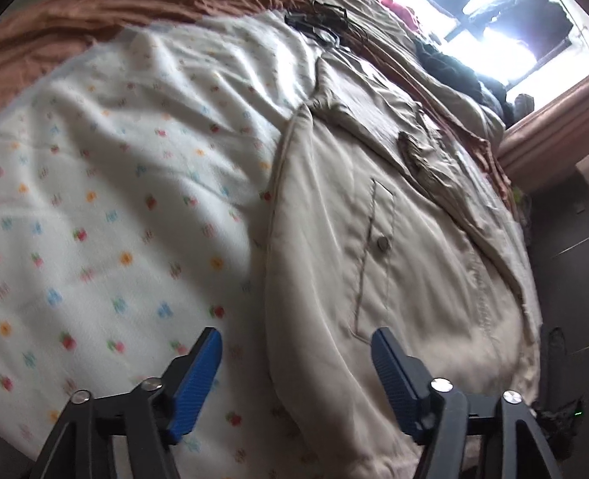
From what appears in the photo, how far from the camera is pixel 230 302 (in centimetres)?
12.6

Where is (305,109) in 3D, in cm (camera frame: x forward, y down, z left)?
(24.5, -13.1, -1.1)

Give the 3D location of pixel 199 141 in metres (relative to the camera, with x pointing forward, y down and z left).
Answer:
(0.171, -0.070, 0.067)

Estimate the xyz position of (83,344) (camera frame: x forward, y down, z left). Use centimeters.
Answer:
(7.8, 4.1, 8.7)

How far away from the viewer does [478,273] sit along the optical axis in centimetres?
33.6

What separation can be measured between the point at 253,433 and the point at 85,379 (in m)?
0.08

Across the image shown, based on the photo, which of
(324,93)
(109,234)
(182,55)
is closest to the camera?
(109,234)

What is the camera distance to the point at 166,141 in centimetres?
14.9

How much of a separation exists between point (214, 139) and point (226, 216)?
74 mm

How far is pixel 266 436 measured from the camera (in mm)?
99

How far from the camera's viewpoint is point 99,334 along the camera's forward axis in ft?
0.28

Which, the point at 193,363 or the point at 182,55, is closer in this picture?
the point at 193,363

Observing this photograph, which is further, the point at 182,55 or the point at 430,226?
the point at 430,226

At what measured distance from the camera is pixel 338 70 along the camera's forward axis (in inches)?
17.16

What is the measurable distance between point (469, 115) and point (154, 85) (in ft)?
3.96

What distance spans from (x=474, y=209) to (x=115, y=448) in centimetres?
58.0

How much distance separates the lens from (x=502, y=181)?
0.91 metres

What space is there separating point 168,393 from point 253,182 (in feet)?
0.46

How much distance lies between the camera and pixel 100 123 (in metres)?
0.13

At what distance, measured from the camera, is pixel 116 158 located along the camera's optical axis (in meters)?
0.13

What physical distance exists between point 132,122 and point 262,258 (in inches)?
5.05

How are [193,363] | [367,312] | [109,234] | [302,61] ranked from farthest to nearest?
1. [302,61]
2. [367,312]
3. [109,234]
4. [193,363]

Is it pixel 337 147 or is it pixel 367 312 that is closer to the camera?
pixel 367 312
